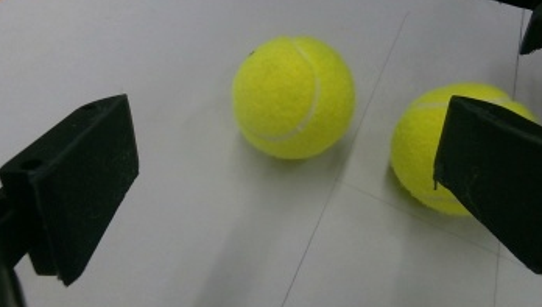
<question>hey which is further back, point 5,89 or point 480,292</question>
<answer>Point 5,89</answer>
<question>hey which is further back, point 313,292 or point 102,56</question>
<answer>Point 102,56</answer>
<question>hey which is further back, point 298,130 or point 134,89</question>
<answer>Point 134,89</answer>
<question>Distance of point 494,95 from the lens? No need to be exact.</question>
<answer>About 15 cm</answer>
